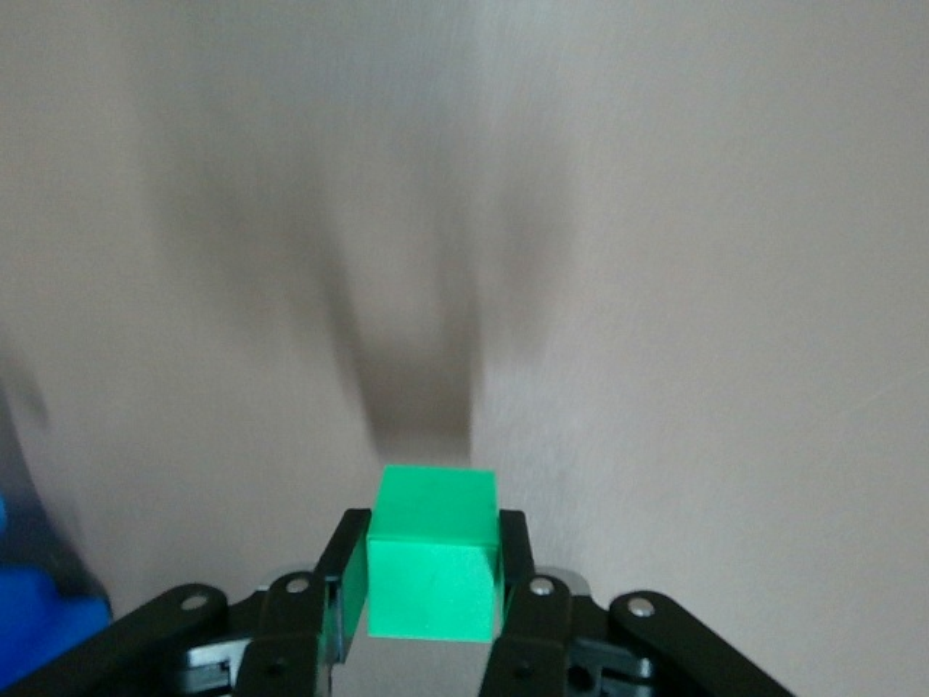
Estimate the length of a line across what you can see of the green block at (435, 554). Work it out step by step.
True size ≈ 4.7 cm
Edge pixels: (432, 639), (440, 467)
Size in the image = sqrt((440 - 432)^2 + (639 - 467)^2) = 172 px
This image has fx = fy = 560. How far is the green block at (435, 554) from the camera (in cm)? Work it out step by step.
Depth = focal length * true size / size in the image = 560 * 4.7 / 172 = 15.3 cm
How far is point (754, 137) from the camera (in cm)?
18.4
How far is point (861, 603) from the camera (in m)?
0.233
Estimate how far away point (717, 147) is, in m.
0.185
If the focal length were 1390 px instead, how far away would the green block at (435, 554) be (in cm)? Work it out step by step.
Depth = focal length * true size / size in the image = 1390 * 4.7 / 172 = 38.0 cm
